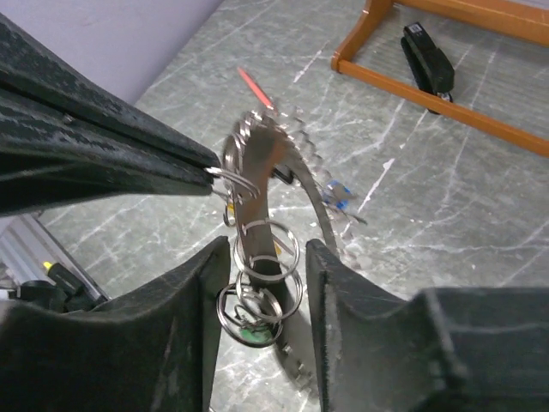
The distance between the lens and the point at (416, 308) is 3.4 cm.
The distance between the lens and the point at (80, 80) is 7.9 cm.
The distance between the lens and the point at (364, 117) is 54.1 cm.
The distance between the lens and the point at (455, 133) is 49.2 cm.
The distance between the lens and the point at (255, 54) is 65.1 cm.
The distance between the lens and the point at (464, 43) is 54.0 cm.
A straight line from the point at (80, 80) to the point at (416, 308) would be 8.6 cm long.
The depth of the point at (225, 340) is 10.1 cm.
